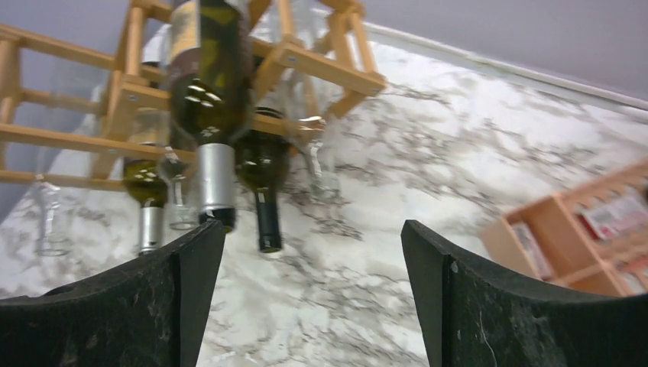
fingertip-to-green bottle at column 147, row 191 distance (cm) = 35.6
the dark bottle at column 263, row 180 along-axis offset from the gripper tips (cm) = 18.6
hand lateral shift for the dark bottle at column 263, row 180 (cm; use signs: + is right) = -7.1
